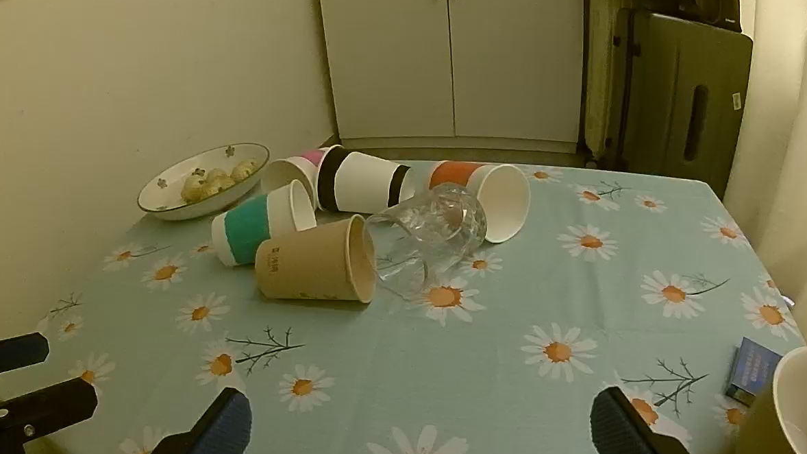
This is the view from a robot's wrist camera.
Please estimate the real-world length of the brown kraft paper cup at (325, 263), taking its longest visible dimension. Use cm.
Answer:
10 centimetres
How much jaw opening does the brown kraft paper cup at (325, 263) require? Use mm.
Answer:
56 millimetres
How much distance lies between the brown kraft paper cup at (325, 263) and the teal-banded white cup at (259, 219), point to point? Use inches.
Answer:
4 inches
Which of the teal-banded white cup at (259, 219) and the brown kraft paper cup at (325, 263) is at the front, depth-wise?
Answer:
the brown kraft paper cup
